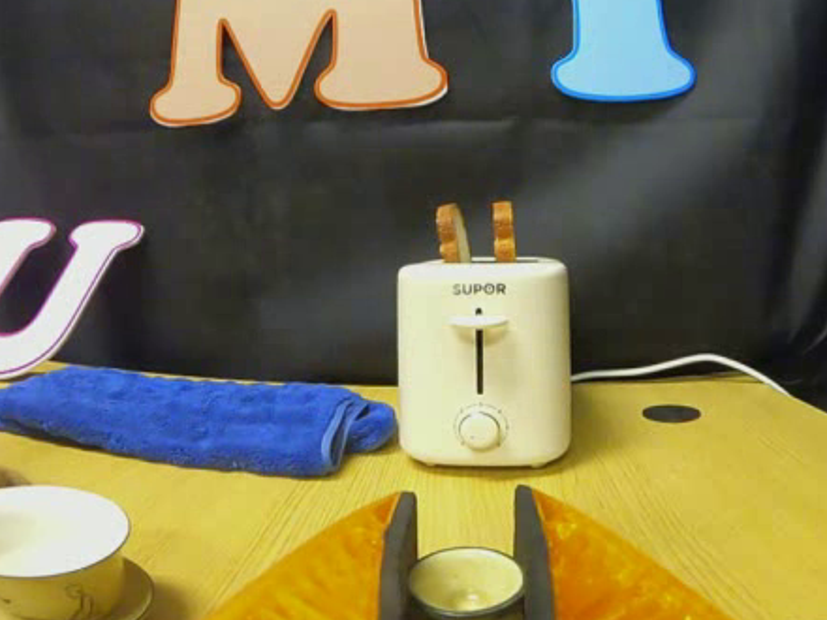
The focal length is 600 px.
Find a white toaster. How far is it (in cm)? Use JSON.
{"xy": [483, 310], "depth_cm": 43.0}
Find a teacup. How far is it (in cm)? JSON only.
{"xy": [32, 540], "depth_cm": 20.8}
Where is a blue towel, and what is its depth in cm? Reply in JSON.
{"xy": [241, 427], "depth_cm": 45.5}
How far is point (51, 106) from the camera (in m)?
0.768
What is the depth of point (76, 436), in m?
0.421
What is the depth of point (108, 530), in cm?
22.1
